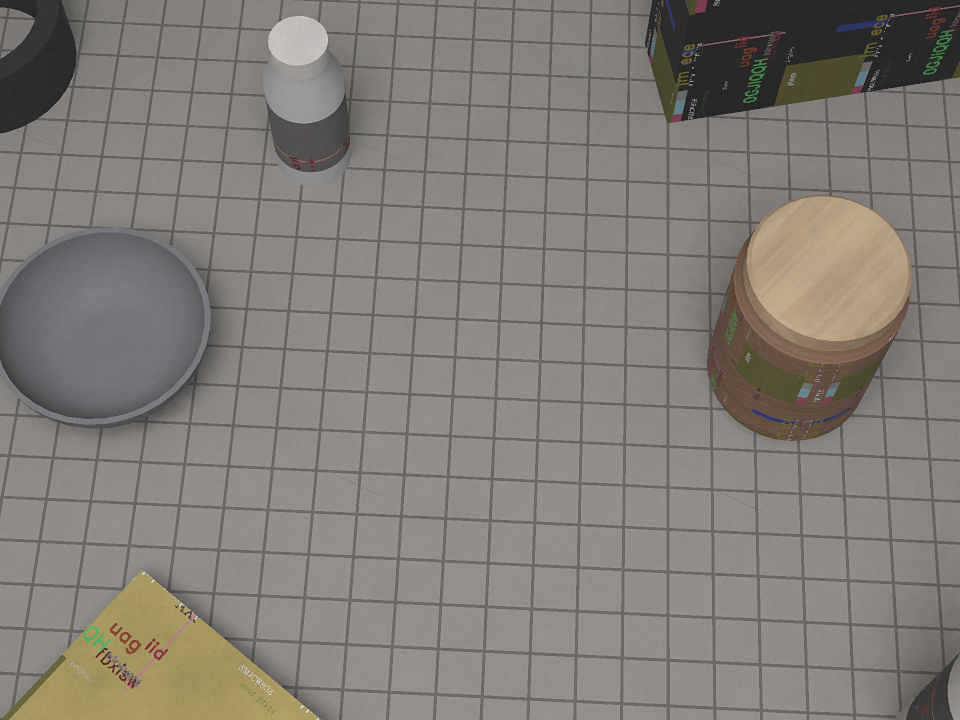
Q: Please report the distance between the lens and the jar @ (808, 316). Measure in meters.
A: 0.783 meters
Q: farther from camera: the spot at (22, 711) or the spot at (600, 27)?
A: The spot at (600, 27)
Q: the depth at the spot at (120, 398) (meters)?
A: 0.888 meters
